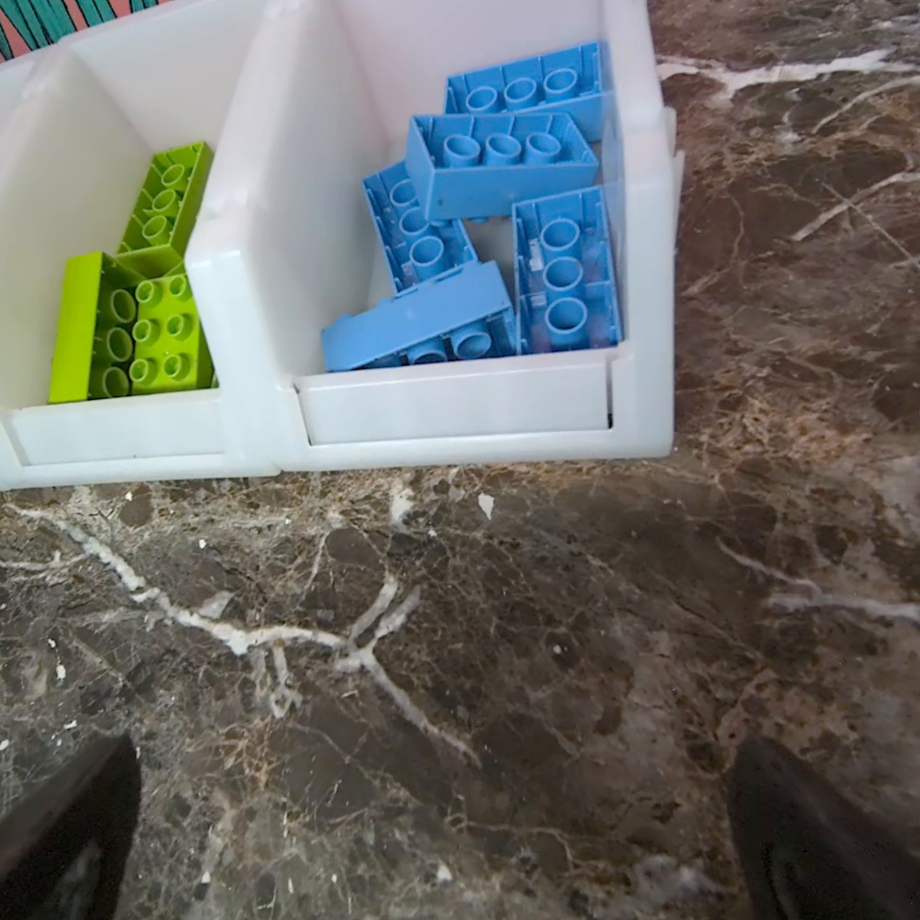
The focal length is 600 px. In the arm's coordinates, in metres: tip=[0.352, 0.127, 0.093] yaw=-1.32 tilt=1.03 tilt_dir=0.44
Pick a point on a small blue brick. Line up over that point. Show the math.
Small blue brick: pixel (426, 247)
Going straight down, the gripper lands at: (514, 785)
Gap right in the picture ≈ -0.013 m
Gap up in the picture ≈ 0.160 m
Picture right, in the arm's axes = (cos(yaw), sin(yaw)) = (cos(-1.32), sin(-1.32)) = (0.248, -0.969)
Picture up, in the arm's axes = (-sin(yaw), cos(yaw)) = (0.969, 0.248)
Move = gap right × picture right + gap up × picture up = -0.013 × (0.248, -0.969) + 0.160 × (0.969, 0.248) = (0.152, 0.052) m
Goal = tip + move = (0.352, 0.127) + (0.152, 0.052) = (0.504, 0.179) m
Distance to move = √(0.152² + 0.052²) = 0.161 m
Already lined up (within 0.02 m)? 0.161 ≥ 0.02, so no
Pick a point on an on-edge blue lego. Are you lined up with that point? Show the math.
On-edge blue lego: pixel (568, 288)
Going straight down, the gripper lands at: (514, 785)
Gap right in the picture ≈ 0.034 m
Gap up in the picture ≈ 0.130 m
Picture right, in the arm's axes = (cos(yaw), sin(yaw)) = (cos(-1.32), sin(-1.32)) = (0.248, -0.969)
Picture up, in the arm's axes = (-sin(yaw), cos(yaw)) = (0.969, 0.248)
Move = gap right × picture right + gap up × picture up = 0.034 × (0.248, -0.969) + 0.130 × (0.969, 0.248) = (0.134, -0.001) m
Goal = tip + move = (0.352, 0.127) + (0.134, -0.001) = (0.486, 0.126) m
Distance to move = √(0.134² + (-0.001)²) = 0.134 m
Lined up (within 0.02 m)? 0.134 ≥ 0.02, so no
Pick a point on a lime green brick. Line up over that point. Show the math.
Lime green brick: pixel (173, 358)
Going straight down, the gripper lands at: (514, 785)
Gap right in the picture ≈ -0.122 m
Gap up in the picture ≈ 0.143 m
Picture right, in the arm's axes = (cos(yaw), sin(yaw)) = (cos(-1.32), sin(-1.32)) = (0.248, -0.969)
Picture up, in the arm's axes = (-sin(yaw), cos(yaw)) = (0.969, 0.248)
Move = gap right × picture right + gap up × picture up = -0.122 × (0.248, -0.969) + 0.143 × (0.969, 0.248) = (0.108, 0.154) m
Goal = tip + move = (0.352, 0.127) + (0.108, 0.154) = (0.460, 0.281) m
Distance to move = √(0.108² + 0.154²) = 0.188 m
Already lined up (within 0.02 m)? 0.188 ≥ 0.02, so no
